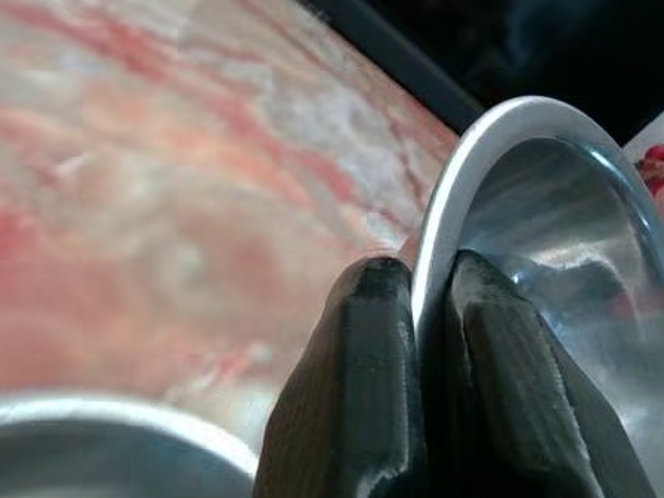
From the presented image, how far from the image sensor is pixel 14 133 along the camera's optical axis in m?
0.256

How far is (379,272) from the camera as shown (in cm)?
8.2

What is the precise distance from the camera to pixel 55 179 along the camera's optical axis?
25.2cm

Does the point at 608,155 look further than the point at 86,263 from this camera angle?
No

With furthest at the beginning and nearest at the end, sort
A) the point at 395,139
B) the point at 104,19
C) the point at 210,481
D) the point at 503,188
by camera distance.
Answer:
the point at 395,139 > the point at 104,19 > the point at 210,481 > the point at 503,188

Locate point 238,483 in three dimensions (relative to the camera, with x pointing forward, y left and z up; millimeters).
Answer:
(167, 25, -64)

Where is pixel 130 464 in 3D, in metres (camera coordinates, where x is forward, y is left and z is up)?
(0.159, 0.051, -0.055)

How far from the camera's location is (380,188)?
17.26 inches

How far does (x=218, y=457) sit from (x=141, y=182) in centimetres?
15.6

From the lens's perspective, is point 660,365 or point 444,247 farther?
point 660,365

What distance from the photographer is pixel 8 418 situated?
140 millimetres

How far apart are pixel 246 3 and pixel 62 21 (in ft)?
0.771

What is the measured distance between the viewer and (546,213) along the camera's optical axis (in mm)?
144

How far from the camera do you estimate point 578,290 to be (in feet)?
0.502

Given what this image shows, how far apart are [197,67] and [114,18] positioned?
0.056 metres

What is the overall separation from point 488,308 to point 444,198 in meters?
0.024

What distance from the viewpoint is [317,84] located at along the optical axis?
50.5 cm

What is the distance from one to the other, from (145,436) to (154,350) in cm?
6.7

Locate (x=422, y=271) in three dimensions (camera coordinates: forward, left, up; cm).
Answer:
(8.4, -1.3, -0.3)

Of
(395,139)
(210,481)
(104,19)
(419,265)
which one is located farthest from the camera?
(395,139)

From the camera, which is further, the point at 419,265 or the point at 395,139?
the point at 395,139

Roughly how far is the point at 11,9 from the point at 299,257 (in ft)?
0.643

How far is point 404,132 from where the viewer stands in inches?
21.93
